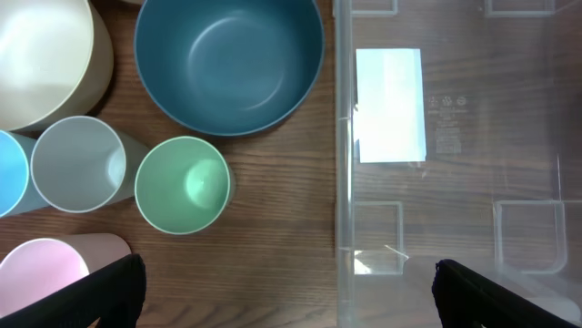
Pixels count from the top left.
If x were measured leftward from the right edge, which of the light blue cup located at (21, 199) and the image centre would have the higher x, the object or the centre? Return JSON. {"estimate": "the object"}
Moving a pointer leftward across the image, is the green cup located at (185, 180) reached after the light blue cup located at (21, 199)? Return JSON. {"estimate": "no"}
Which way should the camera pan to push the green cup located at (185, 180) further from the centre of the view, left or right? Return JSON. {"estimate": "right"}
